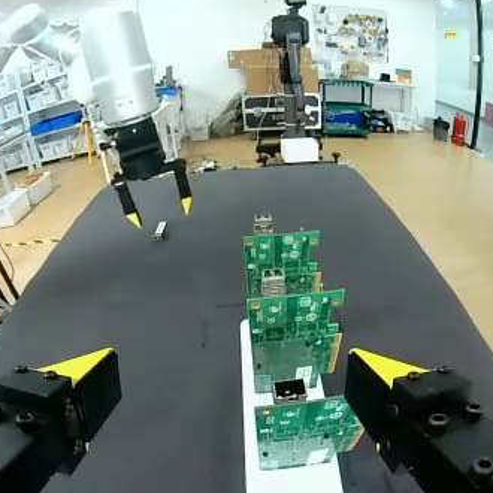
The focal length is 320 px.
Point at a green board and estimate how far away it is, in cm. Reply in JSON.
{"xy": [272, 254], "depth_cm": 26.9}
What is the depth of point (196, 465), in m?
0.23
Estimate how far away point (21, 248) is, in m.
2.09
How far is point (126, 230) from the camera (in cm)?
59.1
